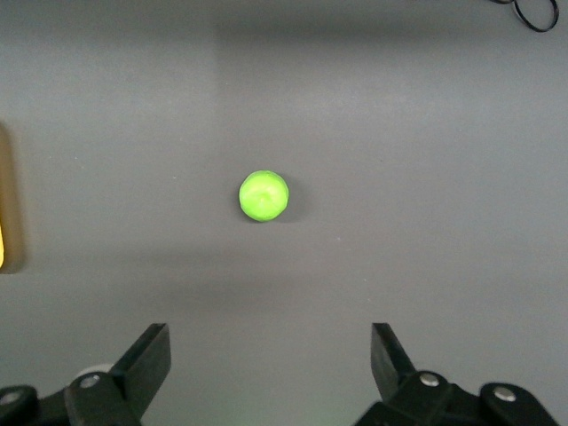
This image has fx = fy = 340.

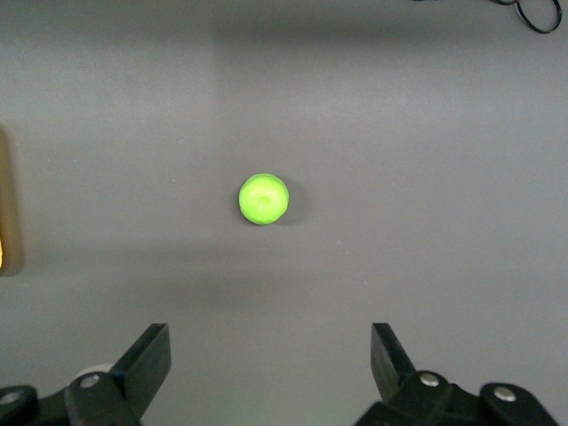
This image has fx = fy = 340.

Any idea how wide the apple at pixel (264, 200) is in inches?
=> about 3.1 inches
